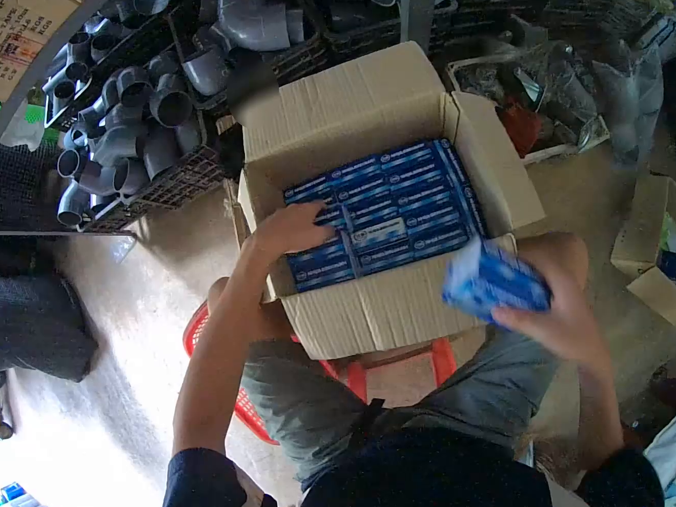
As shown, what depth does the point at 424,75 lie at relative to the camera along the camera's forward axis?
15.82 inches

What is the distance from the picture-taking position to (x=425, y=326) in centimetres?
41.0

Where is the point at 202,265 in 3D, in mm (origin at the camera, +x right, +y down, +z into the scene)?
(-480, 42, 1048)

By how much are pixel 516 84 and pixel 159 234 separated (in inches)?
50.86

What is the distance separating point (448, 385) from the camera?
468 millimetres

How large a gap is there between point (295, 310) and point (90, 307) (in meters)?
1.38

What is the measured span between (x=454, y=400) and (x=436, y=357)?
1.021ft

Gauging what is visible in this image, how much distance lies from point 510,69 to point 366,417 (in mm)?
891

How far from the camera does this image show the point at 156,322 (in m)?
1.07

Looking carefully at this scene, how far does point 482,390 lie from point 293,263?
1.222 feet

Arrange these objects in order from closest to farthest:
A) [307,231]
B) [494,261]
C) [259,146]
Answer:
[494,261] < [307,231] < [259,146]

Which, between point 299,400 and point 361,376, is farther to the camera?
point 361,376

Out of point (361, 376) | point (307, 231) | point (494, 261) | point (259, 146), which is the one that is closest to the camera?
point (494, 261)

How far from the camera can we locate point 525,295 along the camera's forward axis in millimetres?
265

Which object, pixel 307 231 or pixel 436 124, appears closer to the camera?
pixel 307 231

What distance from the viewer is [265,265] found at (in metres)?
0.39

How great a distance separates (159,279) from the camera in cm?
109.1

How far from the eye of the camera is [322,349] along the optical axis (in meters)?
0.44

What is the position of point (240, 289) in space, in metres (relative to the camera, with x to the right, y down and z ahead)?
(-0.113, 0.043, 0.355)

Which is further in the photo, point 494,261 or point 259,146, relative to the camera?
point 259,146

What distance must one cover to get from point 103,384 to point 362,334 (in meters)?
1.58

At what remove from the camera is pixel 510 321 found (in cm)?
27.4

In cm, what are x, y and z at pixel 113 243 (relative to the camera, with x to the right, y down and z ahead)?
(-97.6, -4.4, 112.1)
